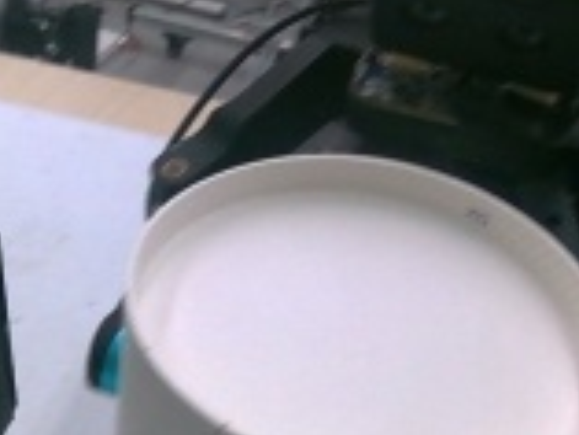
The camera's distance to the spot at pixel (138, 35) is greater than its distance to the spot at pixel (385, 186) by 2274 mm.
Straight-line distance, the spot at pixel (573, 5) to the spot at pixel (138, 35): 2340 mm.
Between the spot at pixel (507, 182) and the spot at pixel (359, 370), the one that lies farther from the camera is the spot at pixel (507, 182).
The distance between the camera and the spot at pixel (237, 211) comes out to 94 mm.
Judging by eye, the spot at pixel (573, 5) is 147 mm from the camera.
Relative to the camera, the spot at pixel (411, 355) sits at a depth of 77 mm.
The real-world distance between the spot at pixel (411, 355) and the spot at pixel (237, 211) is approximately 28 mm.
